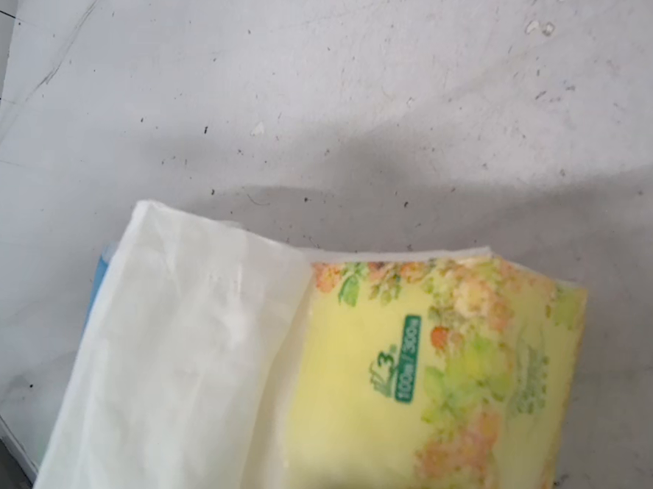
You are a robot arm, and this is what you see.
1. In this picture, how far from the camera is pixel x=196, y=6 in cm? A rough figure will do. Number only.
29
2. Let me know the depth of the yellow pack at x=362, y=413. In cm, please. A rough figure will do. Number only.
9
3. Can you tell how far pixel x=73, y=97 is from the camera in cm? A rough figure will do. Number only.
41
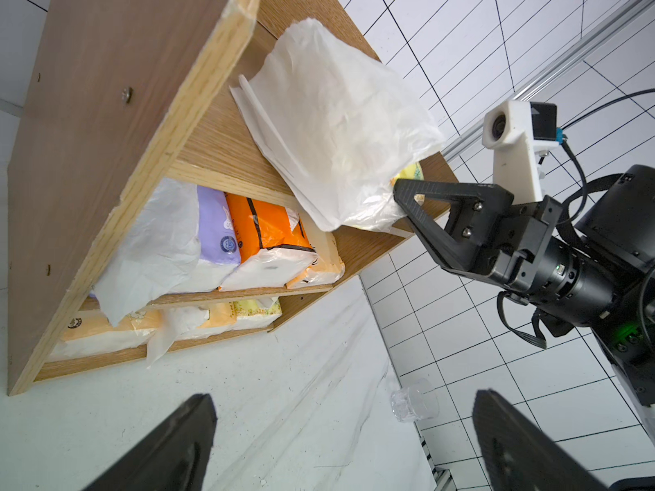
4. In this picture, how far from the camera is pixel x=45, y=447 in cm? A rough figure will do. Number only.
26
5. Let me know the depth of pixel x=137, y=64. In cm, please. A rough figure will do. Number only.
12
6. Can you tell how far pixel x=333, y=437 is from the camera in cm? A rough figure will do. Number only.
51
